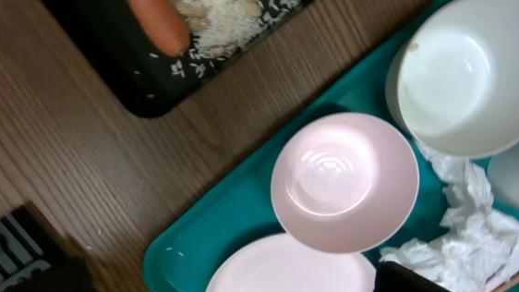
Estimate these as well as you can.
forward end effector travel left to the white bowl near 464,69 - 0.202 m
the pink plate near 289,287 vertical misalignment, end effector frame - Down: 0.182 m
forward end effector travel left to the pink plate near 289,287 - 0.158 m
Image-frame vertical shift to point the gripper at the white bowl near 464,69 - Up
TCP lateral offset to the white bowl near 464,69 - Right: 0.203 m
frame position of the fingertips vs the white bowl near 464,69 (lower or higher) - Lower
